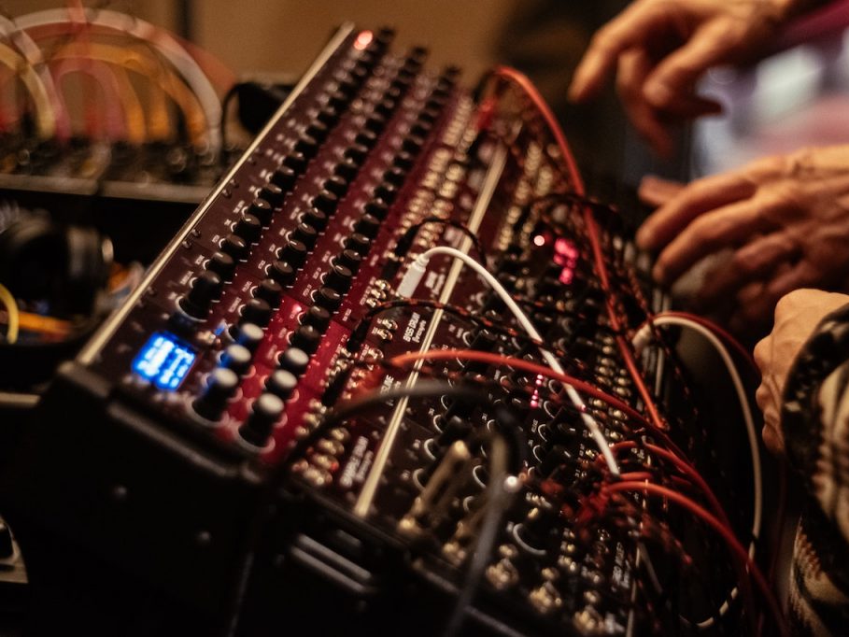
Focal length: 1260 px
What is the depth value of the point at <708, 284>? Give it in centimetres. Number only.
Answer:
71
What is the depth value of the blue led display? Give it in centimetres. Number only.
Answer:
55
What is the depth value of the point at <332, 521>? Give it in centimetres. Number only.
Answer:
52
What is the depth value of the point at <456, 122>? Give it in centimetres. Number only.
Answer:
78
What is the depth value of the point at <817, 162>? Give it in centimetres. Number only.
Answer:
75
